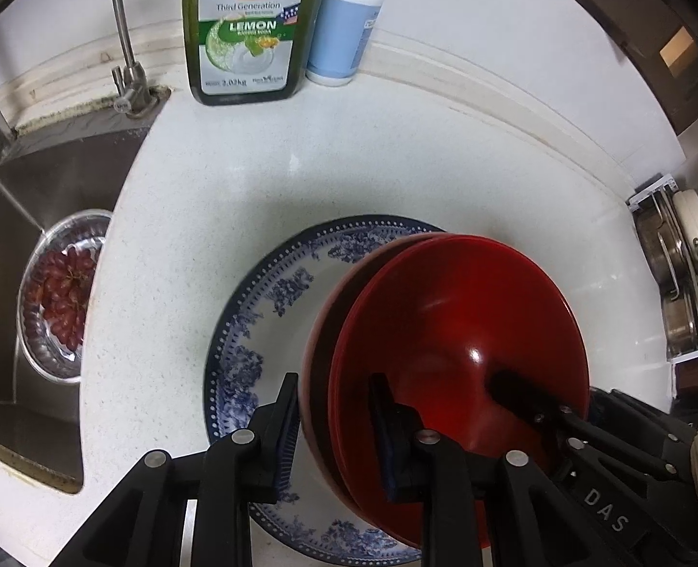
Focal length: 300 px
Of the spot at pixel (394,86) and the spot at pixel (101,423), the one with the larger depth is the spot at pixel (394,86).
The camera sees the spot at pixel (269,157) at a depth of 212 mm.
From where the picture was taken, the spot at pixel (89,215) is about 288 mm away.
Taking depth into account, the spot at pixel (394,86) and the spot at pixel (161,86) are 267 mm apart.
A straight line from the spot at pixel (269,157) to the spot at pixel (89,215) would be 309 mm long.
